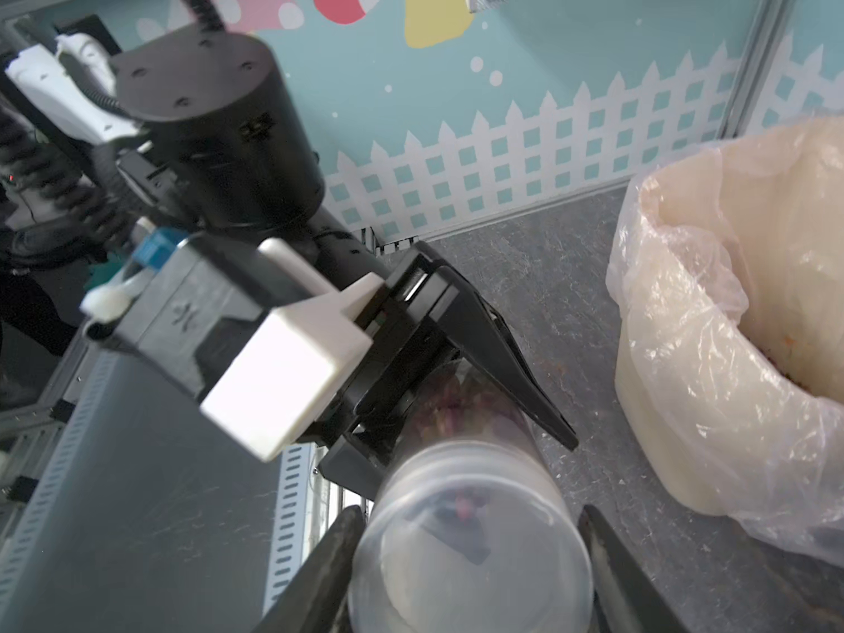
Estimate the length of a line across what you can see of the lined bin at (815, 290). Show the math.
Actual span ≈ 28.7 cm
Edges: (811, 118), (811, 556)
Span in pixels = 556 - 118 = 438 px
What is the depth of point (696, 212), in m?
0.29
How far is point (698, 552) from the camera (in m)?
0.36
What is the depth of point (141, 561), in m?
0.45
